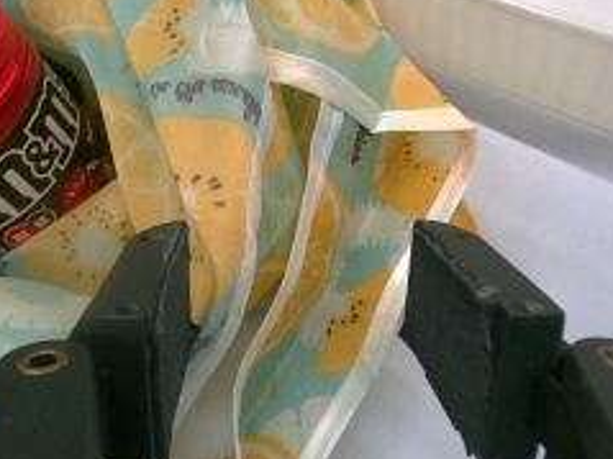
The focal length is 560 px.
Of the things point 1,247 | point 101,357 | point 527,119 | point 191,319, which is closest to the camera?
point 101,357

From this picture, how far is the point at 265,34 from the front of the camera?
13.5 cm

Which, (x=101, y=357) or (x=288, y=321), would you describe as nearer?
(x=101, y=357)

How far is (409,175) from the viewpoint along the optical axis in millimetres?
152

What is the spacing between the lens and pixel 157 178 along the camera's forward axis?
0.491 ft

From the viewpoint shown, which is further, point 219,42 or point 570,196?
point 570,196

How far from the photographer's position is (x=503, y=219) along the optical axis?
16.7 centimetres

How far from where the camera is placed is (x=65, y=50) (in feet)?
0.526

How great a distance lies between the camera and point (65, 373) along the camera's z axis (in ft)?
0.206

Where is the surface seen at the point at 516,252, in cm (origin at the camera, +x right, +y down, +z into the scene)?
(5.9, 0.7, 16.1)

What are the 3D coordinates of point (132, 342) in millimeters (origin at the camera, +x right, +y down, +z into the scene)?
(-22, 14, 70)

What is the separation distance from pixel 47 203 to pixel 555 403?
0.143m

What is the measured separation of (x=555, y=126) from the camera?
0.178 m

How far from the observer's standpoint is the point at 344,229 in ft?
0.495

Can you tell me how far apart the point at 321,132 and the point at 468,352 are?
7.1 centimetres

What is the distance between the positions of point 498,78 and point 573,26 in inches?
1.26

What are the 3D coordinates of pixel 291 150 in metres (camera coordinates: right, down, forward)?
(-0.004, -0.019, 0.134)

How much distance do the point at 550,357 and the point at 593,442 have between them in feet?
0.043

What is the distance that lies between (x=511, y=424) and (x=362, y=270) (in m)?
0.075

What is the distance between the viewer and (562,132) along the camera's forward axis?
6.96 inches

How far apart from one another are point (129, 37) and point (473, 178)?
107mm

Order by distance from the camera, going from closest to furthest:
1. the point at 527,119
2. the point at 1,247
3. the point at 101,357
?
the point at 101,357
the point at 1,247
the point at 527,119

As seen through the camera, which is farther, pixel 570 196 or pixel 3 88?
pixel 570 196
